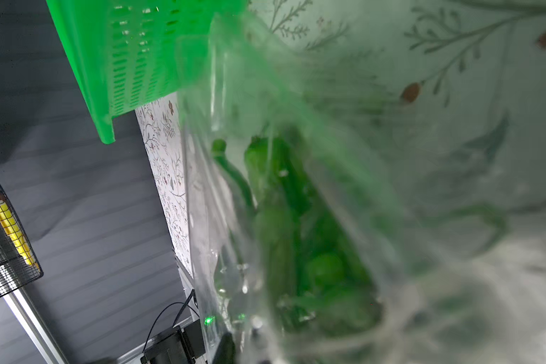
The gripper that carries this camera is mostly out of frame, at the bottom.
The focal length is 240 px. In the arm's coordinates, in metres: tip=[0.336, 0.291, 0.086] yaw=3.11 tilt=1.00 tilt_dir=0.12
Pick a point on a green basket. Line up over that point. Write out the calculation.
Green basket: pixel (119, 37)
Spot straight below the gripper: (367, 264)
Error right in the picture ≈ -0.097 m
Error up in the picture ≈ 0.095 m
Picture right, in the arm's axes = (cos(yaw), sin(yaw)) = (cos(3.11), sin(3.11)) = (-1.000, 0.032)
Picture up, in the arm's axes = (-sin(yaw), cos(yaw)) = (-0.032, -1.000)
Move = error right · picture right + error up · picture up = -0.097 · (-1.000, 0.032) + 0.095 · (-0.032, -1.000) = (0.094, -0.098) m
Goal = tip + move = (0.336, 0.291) + (0.094, -0.098) = (0.430, 0.193) m
Distance to move = √(0.094² + (-0.098)²) = 0.136 m
Lined up before moving (within 0.02 m)? 0.136 ≥ 0.02, so no
